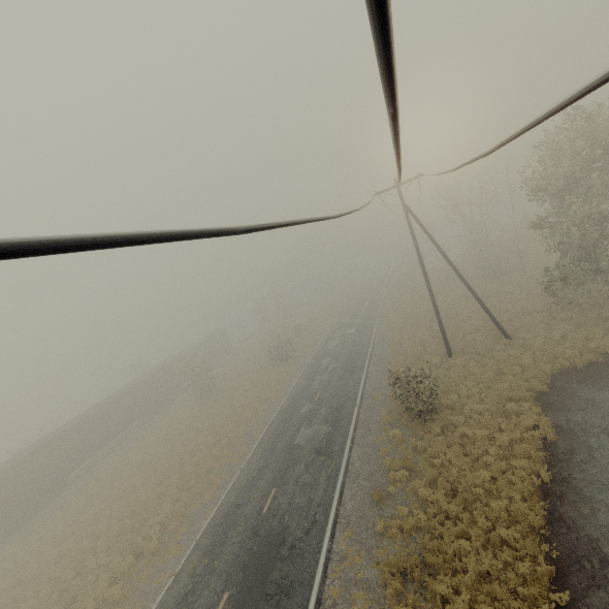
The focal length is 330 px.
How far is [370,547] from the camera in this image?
37.8 ft

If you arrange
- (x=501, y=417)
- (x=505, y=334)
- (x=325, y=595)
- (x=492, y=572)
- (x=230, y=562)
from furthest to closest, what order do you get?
(x=505, y=334), (x=501, y=417), (x=230, y=562), (x=325, y=595), (x=492, y=572)

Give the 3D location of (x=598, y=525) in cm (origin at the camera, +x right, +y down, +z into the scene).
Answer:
(850, 643, 946)

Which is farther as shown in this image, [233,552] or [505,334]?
[505,334]

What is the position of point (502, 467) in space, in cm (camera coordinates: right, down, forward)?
(743, 615, 1233)

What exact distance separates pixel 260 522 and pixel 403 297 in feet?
111

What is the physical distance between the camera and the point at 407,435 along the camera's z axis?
54.7 ft

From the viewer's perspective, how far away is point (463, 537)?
10690 mm

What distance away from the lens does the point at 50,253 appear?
1.19 m

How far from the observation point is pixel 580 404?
14.1 meters

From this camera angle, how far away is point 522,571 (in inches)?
349

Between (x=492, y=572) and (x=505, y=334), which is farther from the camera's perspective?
(x=505, y=334)

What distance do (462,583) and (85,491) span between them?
30.0 meters

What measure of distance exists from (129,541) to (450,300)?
32364 mm

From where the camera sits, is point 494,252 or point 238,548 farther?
point 494,252

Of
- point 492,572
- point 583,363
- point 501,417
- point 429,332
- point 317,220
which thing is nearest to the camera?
point 317,220

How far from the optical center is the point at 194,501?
19.2 meters

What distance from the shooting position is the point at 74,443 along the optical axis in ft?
99.5

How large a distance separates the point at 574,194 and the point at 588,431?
1185cm

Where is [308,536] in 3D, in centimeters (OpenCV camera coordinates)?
(14, 929, 1290)

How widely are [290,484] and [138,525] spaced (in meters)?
9.97
